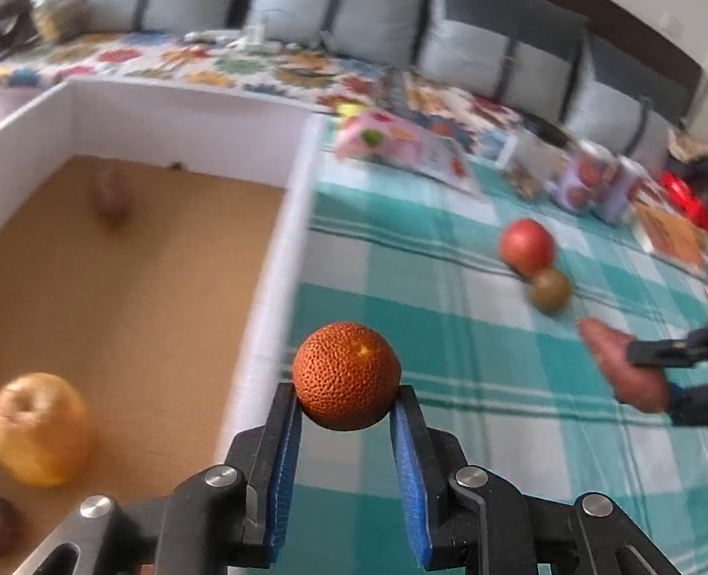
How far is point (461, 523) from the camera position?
64 millimetres

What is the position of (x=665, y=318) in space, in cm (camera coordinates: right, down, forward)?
(46.4, 4.5, 49.6)

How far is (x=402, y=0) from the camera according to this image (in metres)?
1.109

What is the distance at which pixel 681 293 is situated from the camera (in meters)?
0.568

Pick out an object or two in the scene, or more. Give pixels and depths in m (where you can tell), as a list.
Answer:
- white box [273,261]
- pitted orange fruit [346,375]: 0.104 m

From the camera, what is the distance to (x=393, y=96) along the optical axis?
101.9 centimetres

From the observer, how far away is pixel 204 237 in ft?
1.189

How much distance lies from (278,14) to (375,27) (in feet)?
1.003

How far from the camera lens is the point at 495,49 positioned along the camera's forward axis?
1167 mm

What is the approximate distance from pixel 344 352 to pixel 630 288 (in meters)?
0.579

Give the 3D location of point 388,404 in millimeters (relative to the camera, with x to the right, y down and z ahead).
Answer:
(9, 31, 108)

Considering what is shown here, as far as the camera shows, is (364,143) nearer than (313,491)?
No

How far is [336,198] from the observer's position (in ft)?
1.526

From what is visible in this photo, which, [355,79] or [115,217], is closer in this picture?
[115,217]

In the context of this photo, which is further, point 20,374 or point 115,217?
point 115,217

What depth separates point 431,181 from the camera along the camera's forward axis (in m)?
0.552

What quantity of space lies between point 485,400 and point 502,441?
0.126ft

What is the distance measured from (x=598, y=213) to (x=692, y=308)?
246mm
